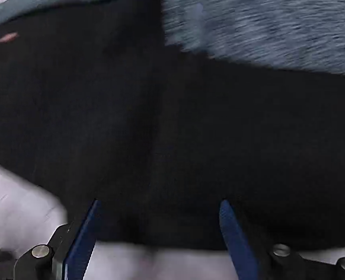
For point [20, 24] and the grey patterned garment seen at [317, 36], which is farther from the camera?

point [20, 24]

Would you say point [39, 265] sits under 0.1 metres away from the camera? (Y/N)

Y

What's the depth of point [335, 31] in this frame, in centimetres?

11.3

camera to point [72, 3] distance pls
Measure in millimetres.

166

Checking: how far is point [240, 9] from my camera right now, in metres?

0.127

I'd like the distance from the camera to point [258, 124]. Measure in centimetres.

12.8

